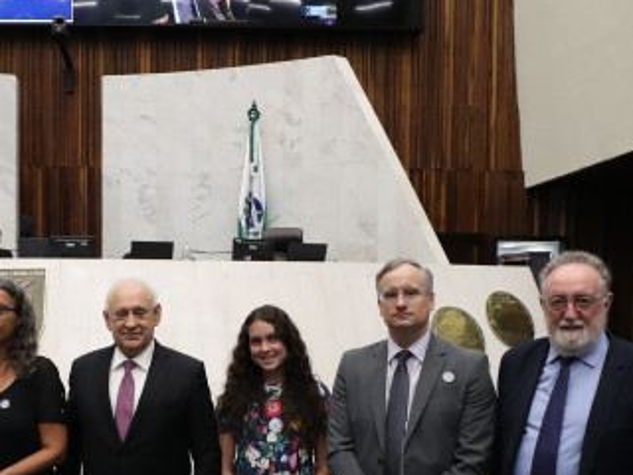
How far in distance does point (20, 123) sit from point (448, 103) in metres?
5.21

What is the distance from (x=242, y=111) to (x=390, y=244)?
220 cm

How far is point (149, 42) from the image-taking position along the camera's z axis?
10855mm

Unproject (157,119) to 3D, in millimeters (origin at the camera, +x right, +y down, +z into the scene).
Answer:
(-1832, -1321, 10121)

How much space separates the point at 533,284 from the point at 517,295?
0.82 ft

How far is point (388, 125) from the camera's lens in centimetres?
1140

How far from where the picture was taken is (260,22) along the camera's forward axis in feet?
35.4

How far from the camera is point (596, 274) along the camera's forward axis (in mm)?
2667

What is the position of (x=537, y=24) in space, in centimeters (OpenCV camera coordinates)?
(241, -237, 1117)

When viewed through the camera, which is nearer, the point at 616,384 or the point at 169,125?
the point at 616,384

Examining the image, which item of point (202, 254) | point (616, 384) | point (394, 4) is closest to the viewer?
point (616, 384)

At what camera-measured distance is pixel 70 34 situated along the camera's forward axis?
10.7 meters

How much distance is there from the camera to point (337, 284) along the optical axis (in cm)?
542

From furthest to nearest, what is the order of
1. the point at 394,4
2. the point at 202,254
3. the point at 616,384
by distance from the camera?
1. the point at 394,4
2. the point at 202,254
3. the point at 616,384

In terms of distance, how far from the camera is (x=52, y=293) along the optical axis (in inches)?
191

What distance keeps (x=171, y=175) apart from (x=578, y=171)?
4455 mm

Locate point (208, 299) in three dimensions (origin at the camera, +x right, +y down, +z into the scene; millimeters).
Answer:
(-625, 357, 5042)

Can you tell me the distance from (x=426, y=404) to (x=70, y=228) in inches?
336

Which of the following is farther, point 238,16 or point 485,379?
point 238,16

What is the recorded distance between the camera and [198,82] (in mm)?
10120

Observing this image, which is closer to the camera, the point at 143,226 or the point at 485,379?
the point at 485,379

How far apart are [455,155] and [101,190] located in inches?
171

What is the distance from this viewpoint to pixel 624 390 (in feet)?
8.33
